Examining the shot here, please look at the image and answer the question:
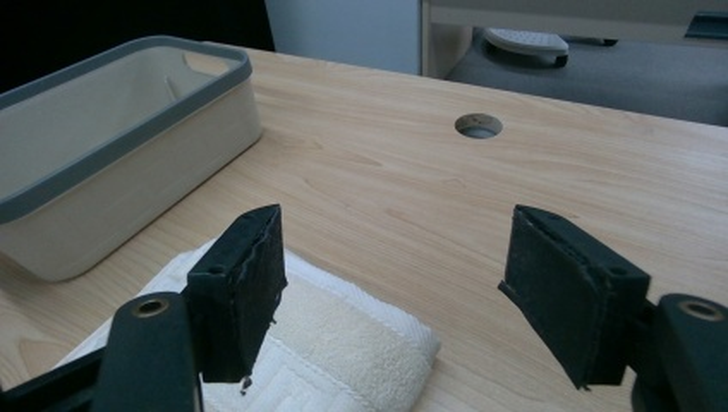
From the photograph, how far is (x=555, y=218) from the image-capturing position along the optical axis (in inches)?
3.48

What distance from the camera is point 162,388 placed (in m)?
0.05

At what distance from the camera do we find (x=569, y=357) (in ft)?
0.25

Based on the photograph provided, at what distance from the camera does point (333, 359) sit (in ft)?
0.62

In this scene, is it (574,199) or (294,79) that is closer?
(574,199)

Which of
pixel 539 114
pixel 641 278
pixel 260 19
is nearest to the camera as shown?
pixel 641 278

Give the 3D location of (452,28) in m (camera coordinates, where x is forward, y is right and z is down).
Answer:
(1.589, 0.386, -0.766)

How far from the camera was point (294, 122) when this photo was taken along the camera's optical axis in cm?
43.3

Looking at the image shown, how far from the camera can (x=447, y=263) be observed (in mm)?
271

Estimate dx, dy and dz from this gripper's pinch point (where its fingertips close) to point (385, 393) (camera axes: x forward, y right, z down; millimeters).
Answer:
(69, 2, 83)

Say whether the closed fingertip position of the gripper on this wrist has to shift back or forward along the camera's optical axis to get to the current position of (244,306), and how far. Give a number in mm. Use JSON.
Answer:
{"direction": "back", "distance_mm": 40}

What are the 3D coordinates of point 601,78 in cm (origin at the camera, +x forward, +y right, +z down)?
(153.2, 99.2, -53.5)

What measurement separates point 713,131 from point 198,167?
1.605 feet

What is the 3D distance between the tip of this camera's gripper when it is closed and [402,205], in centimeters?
20.8

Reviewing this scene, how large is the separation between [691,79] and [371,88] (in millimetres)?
1649

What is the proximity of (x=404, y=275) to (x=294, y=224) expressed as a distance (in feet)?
0.35

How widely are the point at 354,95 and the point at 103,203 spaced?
0.975 feet

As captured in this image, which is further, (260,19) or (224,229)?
(260,19)

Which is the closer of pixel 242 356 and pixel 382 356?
pixel 242 356

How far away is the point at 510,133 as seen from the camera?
0.38 meters

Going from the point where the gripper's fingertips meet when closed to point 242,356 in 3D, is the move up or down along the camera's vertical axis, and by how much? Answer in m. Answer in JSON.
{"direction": "down", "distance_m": 0.020}

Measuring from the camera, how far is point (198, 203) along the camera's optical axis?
13.62 inches

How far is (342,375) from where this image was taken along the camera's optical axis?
0.599 ft

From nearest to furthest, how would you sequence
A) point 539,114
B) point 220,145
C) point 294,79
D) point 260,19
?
point 220,145, point 539,114, point 294,79, point 260,19

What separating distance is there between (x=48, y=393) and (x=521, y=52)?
1.93 metres

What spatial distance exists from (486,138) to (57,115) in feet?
1.48

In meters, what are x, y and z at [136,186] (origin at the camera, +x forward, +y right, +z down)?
(0.304, -0.185, -0.017)
